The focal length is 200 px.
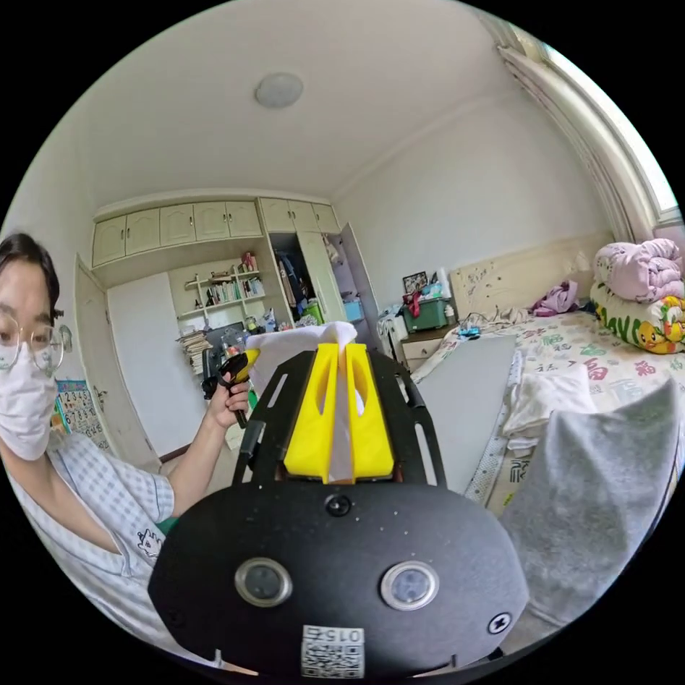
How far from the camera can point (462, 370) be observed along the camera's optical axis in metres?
1.08

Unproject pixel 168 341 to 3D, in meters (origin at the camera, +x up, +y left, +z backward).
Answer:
(0.033, 2.413, -2.204)

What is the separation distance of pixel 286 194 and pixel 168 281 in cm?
228.0

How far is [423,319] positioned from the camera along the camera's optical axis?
2433mm

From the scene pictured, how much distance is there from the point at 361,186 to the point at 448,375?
329.4cm

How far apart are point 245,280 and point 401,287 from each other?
2.35m

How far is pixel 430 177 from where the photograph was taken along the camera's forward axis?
2074 mm

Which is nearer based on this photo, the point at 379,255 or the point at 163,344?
the point at 163,344

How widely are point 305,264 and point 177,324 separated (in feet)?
6.79

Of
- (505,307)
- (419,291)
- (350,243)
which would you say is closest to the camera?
(505,307)

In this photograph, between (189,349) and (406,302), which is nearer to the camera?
(189,349)

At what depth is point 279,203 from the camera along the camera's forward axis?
2.65m

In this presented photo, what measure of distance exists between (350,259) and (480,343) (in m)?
2.58

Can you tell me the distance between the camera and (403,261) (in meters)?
2.74

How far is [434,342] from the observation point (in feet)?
7.09

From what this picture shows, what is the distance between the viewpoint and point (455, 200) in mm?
1976

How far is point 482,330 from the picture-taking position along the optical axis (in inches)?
66.53

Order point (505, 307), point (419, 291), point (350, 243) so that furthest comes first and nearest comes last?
point (350, 243), point (419, 291), point (505, 307)

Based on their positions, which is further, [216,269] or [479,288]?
[216,269]

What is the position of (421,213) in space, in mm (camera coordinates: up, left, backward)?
(1748, -1077, -2345)

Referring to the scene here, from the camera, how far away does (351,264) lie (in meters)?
3.36

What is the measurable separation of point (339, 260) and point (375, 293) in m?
0.89

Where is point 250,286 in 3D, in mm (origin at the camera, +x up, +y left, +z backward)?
(861, 1391, -2845)
